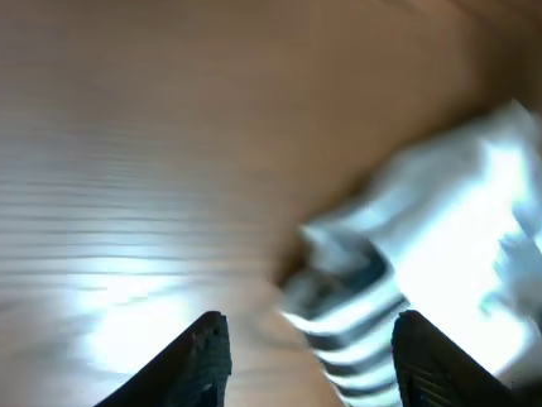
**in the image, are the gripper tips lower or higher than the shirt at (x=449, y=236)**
lower

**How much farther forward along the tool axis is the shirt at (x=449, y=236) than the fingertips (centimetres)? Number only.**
16.2

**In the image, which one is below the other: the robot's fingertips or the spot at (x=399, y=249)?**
the robot's fingertips

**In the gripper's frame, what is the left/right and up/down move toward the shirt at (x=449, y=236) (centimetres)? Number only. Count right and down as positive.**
9.2, 8.0

